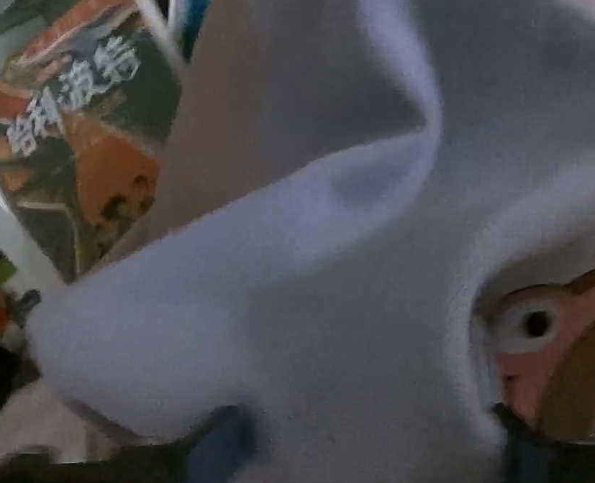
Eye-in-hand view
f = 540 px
Query: I need the actual distance from the spot at pixel column 4, row 44 to the spot at pixel column 35, row 133, not the on-screen one.
(A) 23.8 cm (B) 62.0 cm (C) 14.8 cm (D) 38.4 cm
Result: (A) 23.8 cm
Query: Tell me how far into the scene the spot at pixel column 138, row 57 sits, measured from the camera.
(A) 23.3 cm (B) 32.8 cm (C) 16.5 cm (D) 46.3 cm
Result: (B) 32.8 cm
Query: Which lies at a shorter distance from the camera: the spot at pixel column 4, row 44 or the spot at pixel column 160, row 154?
(A) the spot at pixel column 160, row 154 (B) the spot at pixel column 4, row 44
Result: (A) the spot at pixel column 160, row 154
